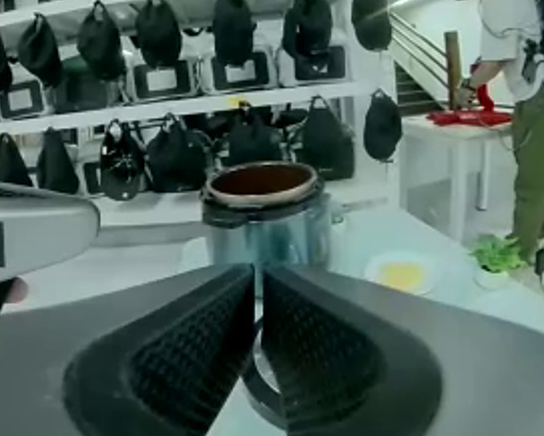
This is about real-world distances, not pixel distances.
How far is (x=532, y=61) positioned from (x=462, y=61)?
358.5 centimetres

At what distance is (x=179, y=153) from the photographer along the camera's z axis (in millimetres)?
934

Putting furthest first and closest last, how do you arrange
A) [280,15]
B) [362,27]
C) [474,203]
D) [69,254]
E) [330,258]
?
[474,203]
[280,15]
[362,27]
[330,258]
[69,254]

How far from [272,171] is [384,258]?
0.316 meters

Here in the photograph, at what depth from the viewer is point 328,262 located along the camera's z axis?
0.632m

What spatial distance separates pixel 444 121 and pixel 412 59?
3502mm

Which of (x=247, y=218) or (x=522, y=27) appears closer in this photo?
(x=247, y=218)

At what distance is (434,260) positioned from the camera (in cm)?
64.3

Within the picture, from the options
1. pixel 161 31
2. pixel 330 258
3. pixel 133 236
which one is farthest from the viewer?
pixel 133 236

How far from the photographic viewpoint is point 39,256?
115 millimetres

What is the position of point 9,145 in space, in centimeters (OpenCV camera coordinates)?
(-97.7, -19.6, 88.9)

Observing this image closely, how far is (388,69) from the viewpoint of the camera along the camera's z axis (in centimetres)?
99.4

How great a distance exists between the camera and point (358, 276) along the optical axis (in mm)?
639

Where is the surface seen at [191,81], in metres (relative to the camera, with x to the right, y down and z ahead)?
(-0.328, -0.534, 1.099)

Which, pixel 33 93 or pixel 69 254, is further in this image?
pixel 33 93

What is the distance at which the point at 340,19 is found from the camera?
3.711ft

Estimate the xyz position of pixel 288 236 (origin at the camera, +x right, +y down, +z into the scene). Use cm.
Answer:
(2.7, 3.1, 53.4)

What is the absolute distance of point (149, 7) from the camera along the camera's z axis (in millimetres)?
747

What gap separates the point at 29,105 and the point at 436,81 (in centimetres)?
474.2

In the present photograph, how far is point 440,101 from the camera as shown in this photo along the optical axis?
152.25 inches

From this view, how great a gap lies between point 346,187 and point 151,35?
94.1 cm

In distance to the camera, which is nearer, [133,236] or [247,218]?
[247,218]

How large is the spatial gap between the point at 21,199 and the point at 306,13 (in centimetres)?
98.6
